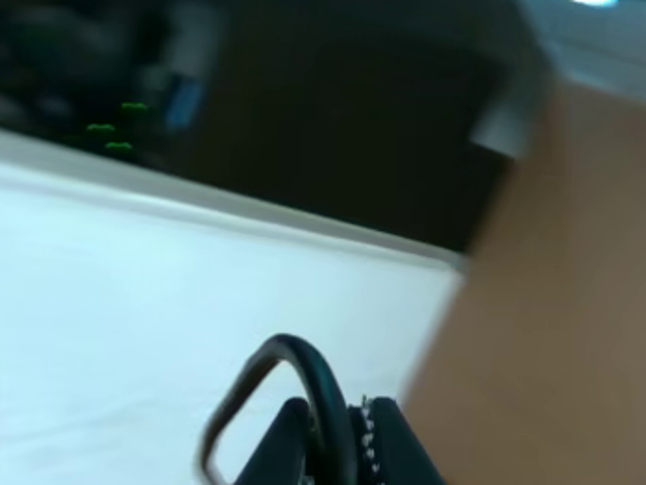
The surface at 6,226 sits 0.427 m from the camera.
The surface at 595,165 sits 1.046 m from the camera.
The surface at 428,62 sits 0.940 m from the camera.
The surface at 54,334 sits 0.496 m from the camera.
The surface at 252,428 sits 0.800 m from the camera.
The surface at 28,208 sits 0.433 m from the camera.
